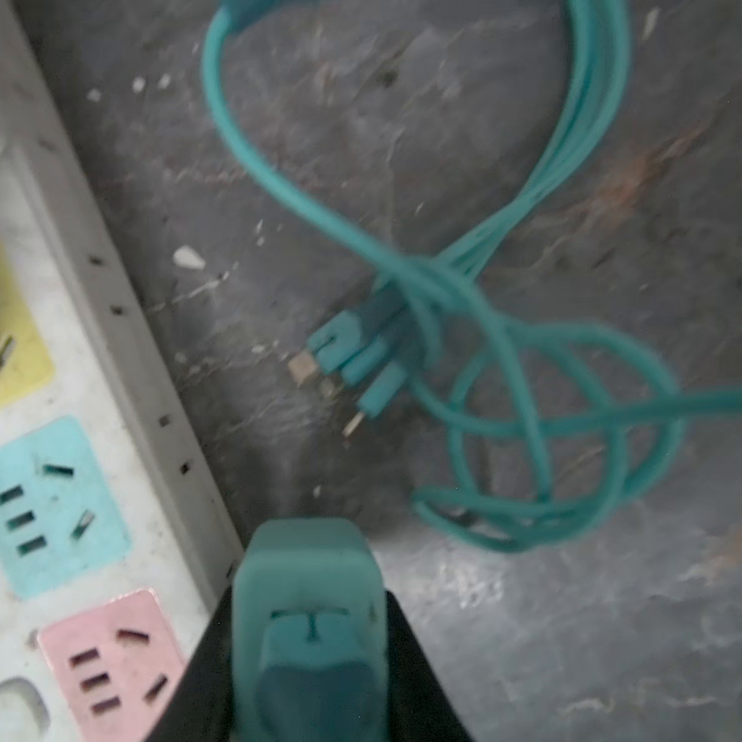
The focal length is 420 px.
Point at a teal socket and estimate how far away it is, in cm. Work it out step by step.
Pixel: (45, 507)
Opposite edges: (14, 440), (78, 575)
Apparent size = √((78 - 14)² + (575 - 440)²) = 149 px
Real size ≈ 3.2 cm
Depth = focal length × real size / apparent size = 420 × 3.2 / 149 = 9.0 cm
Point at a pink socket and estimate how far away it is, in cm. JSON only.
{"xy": [110, 662], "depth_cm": 9.7}
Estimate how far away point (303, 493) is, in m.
0.124
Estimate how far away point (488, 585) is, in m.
0.124
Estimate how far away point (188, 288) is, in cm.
12.0
